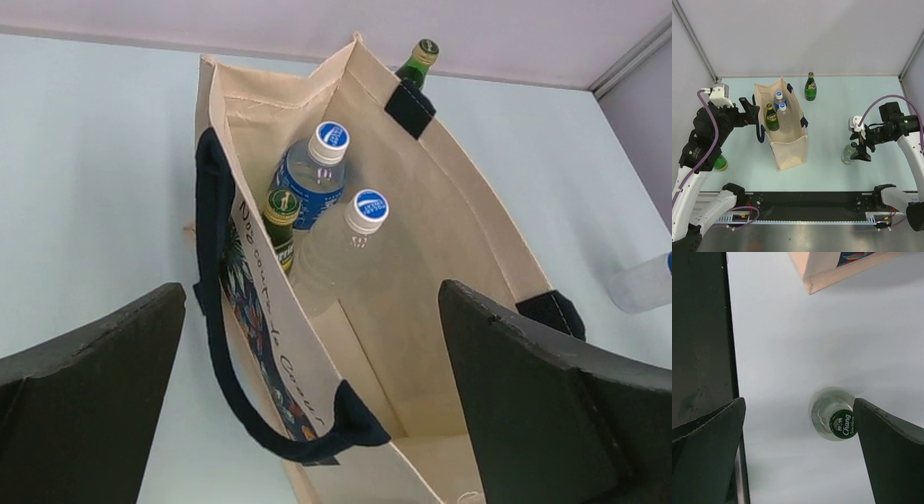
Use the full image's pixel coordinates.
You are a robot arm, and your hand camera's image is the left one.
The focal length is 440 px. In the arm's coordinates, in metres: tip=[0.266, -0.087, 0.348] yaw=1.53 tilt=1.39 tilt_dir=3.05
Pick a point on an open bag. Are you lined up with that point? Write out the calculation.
Open bag: pixel (459, 228)
Where the gripper would land if it went straight down: (239, 389)
Gap right in the picture ≈ 0.155 m
Gap up in the picture ≈ 0.117 m
Picture right, in the arm's axes = (cos(yaw), sin(yaw)) = (cos(1.53), sin(1.53)) = (0.041, 0.999)
Picture up, in the arm's axes = (-sin(yaw), cos(yaw)) = (-0.999, 0.041)
Move = gap right × picture right + gap up × picture up = 0.155 × (0.041, 0.999) + 0.117 × (-0.999, 0.041) = (-0.111, 0.160) m
New position = tip + move = (0.266, -0.087) + (-0.111, 0.160) = (0.155, 0.073) m
Distance to move = √((-0.111)² + 0.160²) = 0.195 m
Lined up (within 0.02 m)? 0.195 ≥ 0.02, so no
